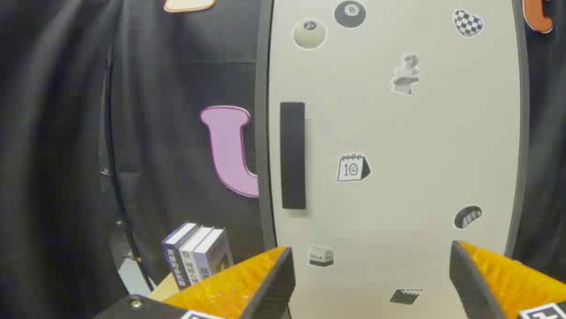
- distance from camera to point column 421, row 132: 368 mm
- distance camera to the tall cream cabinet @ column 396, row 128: 374 mm
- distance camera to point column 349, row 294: 429 mm
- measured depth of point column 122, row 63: 814 mm
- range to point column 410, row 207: 388 mm
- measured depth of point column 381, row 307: 425 mm
